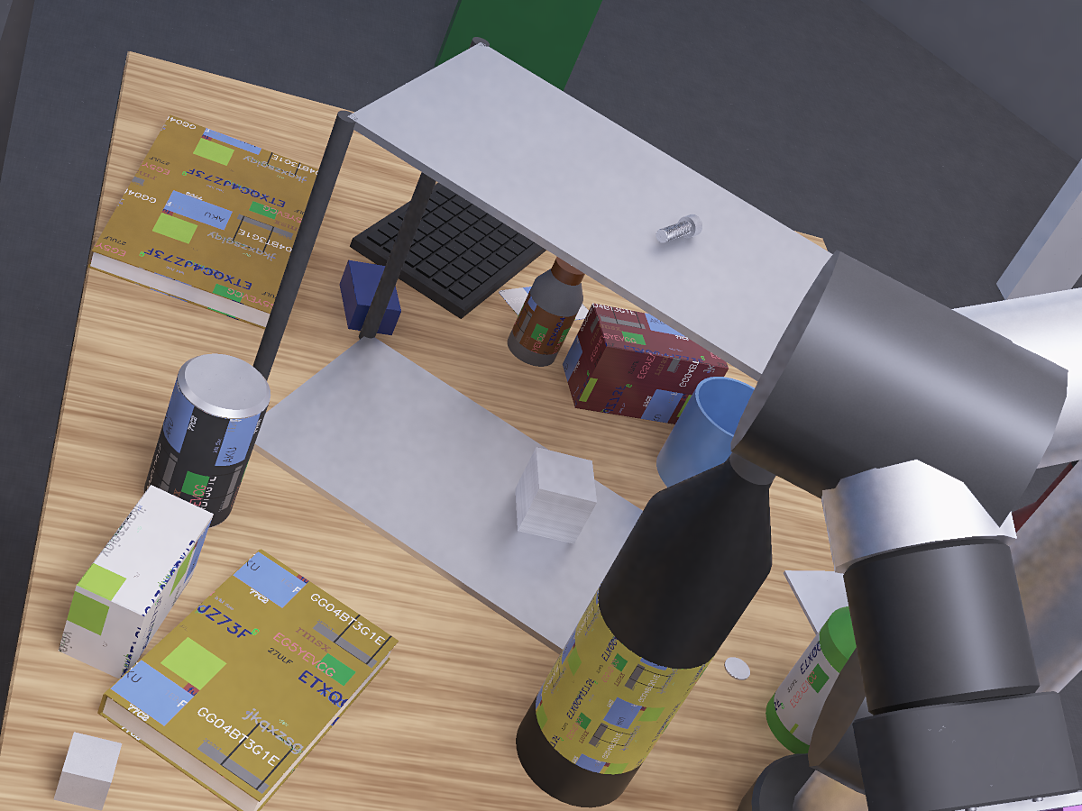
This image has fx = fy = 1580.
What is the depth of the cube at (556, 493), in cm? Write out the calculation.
Actual span: about 6.9 cm
Edges: (545, 536), (566, 454)
Span in pixels = sqrt((566 - 545)^2 + (536 - 454)^2) = 85 px
Depth = focal length * actual span / span in pixels = 1580 * 6.9 / 85 = 128.3 cm
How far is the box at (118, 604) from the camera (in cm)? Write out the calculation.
Actual span: about 12.6 cm
Edges: (82, 660), (186, 501)
Span in pixels = sqrt((186 - 82)^2 + (660 - 501)^2) = 190 px
Depth = focal length * actual span / span in pixels = 1580 * 12.6 / 190 = 104.8 cm
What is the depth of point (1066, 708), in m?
2.534
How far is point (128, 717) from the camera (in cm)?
100.3
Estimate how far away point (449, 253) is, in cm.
152.2
